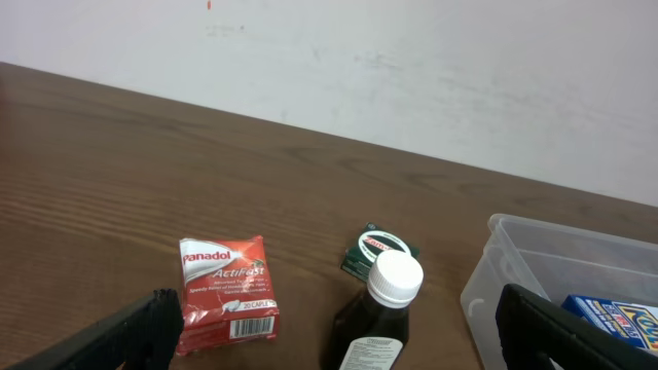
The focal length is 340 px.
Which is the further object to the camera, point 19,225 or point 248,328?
point 19,225

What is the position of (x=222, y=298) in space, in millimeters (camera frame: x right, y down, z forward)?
(-79, 81, 239)

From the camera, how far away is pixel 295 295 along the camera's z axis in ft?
0.992

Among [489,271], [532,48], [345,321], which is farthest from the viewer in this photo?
[532,48]

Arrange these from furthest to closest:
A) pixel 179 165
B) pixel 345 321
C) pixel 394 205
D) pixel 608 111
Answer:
pixel 608 111
pixel 394 205
pixel 179 165
pixel 345 321

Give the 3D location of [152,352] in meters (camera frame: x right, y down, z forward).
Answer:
(-0.045, 0.041, 0.083)

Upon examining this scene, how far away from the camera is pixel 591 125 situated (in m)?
0.596

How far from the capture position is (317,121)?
0.603 metres

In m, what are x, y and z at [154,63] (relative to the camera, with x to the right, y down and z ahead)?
(-0.297, -0.206, 0.555)

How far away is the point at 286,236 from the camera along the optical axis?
0.363 metres

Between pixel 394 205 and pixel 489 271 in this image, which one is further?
pixel 394 205

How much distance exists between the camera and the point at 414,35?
525mm

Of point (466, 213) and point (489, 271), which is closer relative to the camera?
point (489, 271)

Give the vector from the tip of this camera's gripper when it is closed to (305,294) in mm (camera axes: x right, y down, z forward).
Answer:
(-23, 65, 209)

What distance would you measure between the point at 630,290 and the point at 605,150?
390 millimetres

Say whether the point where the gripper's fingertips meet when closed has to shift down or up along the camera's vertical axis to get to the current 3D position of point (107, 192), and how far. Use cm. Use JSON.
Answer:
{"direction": "up", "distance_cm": 2.7}

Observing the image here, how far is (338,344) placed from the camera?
228mm

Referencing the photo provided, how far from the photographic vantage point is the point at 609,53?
1.748 ft

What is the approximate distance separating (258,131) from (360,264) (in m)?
0.324

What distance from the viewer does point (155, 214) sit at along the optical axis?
34.6 cm

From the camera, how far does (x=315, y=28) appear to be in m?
0.522

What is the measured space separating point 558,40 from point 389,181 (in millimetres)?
352

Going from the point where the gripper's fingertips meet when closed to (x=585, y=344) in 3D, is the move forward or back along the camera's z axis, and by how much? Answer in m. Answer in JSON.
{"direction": "back", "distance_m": 0.032}

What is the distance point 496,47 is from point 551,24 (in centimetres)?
8.5

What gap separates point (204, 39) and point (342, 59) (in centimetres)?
22.6

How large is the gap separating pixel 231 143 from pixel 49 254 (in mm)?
272

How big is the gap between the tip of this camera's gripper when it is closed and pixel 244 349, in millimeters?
190
